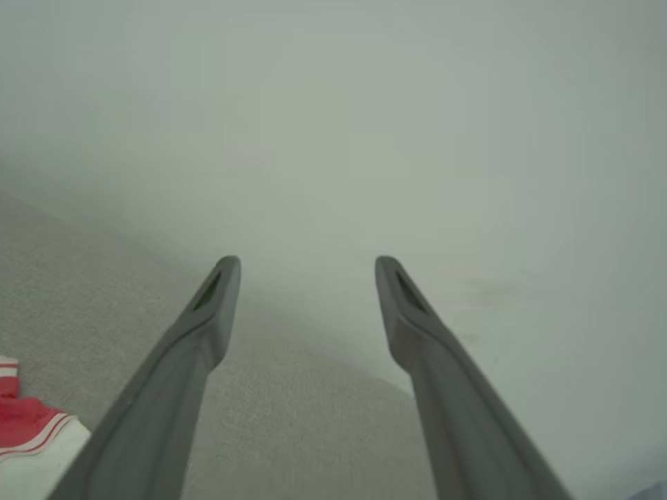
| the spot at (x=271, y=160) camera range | 50.3 cm |
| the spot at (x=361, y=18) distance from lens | 41.5 cm |
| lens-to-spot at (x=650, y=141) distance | 44.0 cm |
